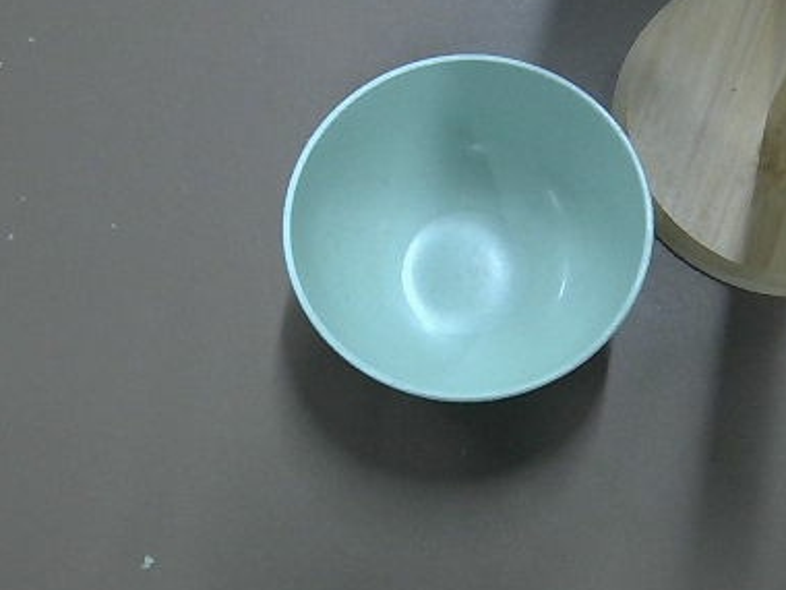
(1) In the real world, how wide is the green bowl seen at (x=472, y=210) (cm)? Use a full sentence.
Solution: From the image, the width of the green bowl seen at (x=472, y=210) is estimated at 13.2 cm.
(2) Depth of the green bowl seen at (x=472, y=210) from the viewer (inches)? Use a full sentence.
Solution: The green bowl seen at (x=472, y=210) has a depth from the camera of 15.5 in.
